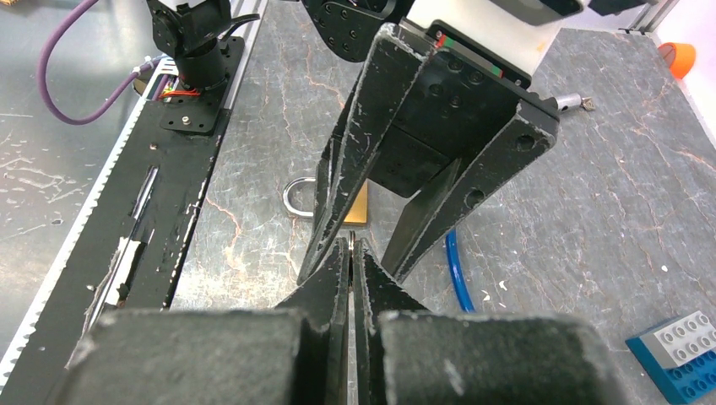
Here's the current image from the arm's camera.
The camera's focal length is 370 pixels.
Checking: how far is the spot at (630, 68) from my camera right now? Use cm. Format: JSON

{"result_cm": 61.3}

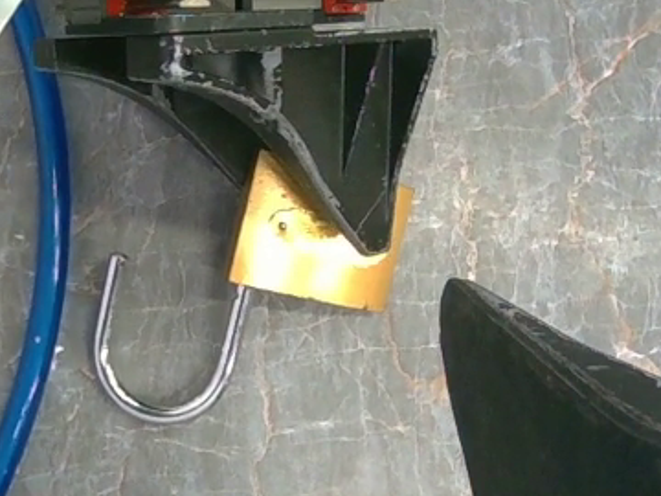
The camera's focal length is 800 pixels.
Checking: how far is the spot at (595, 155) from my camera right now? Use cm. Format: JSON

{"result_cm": 35.2}

